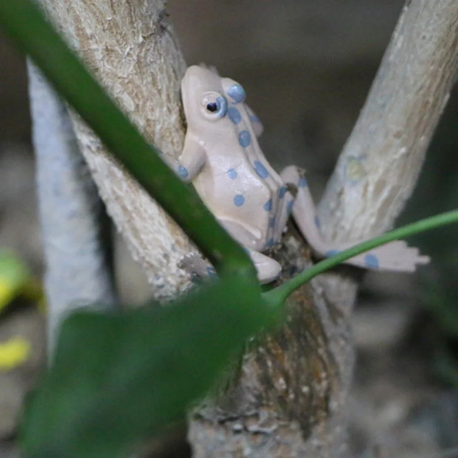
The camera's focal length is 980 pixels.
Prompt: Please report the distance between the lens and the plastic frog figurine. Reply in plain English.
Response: Depth: 21.9cm.

